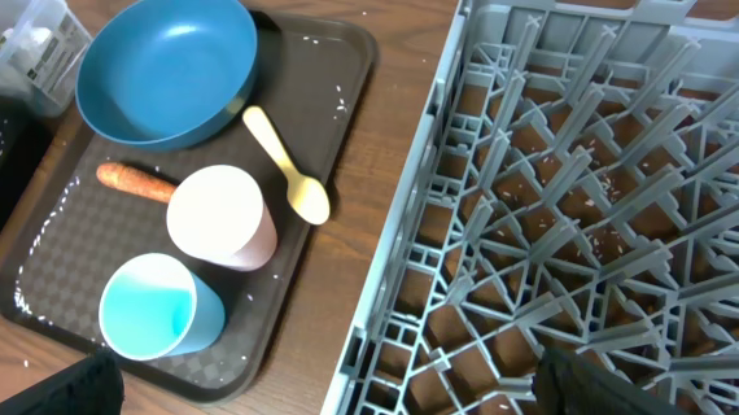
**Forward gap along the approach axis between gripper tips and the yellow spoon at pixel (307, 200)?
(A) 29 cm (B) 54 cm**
A

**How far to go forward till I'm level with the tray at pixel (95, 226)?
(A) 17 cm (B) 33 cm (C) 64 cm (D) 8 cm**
B

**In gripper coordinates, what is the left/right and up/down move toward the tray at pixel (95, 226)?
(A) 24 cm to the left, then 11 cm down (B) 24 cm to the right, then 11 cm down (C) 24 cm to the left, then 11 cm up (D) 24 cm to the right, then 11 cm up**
A

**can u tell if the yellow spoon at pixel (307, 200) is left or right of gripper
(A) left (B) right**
A

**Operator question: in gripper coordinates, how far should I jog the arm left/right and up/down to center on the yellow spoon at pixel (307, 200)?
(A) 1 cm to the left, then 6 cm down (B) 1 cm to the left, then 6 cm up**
A

